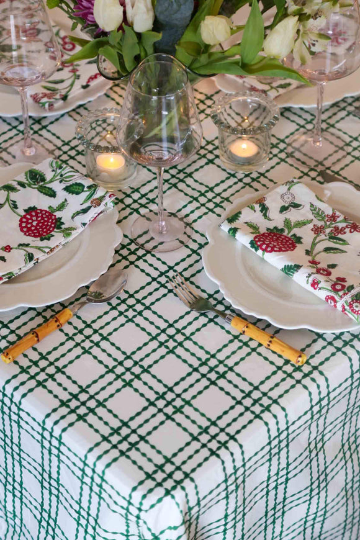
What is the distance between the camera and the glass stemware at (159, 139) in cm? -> 116.7
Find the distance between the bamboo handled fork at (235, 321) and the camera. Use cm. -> 115.4
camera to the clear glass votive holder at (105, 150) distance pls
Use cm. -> 131.4
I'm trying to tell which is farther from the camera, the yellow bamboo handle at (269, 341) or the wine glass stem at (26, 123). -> wine glass stem
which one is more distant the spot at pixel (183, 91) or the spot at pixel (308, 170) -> spot at pixel (308, 170)
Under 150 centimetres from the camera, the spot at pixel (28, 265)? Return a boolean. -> true
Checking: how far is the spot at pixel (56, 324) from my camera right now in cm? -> 115.5
